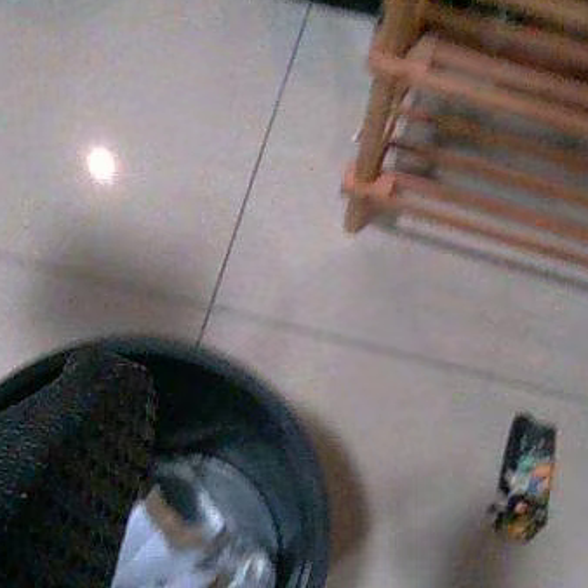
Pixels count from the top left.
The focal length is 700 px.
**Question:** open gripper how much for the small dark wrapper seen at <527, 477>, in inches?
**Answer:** I'd say 1.9 in.

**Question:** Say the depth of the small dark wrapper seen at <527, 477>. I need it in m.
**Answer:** Approximately 0.668 m.

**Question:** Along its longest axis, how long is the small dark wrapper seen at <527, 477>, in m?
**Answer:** It measures roughly 0.116 m.

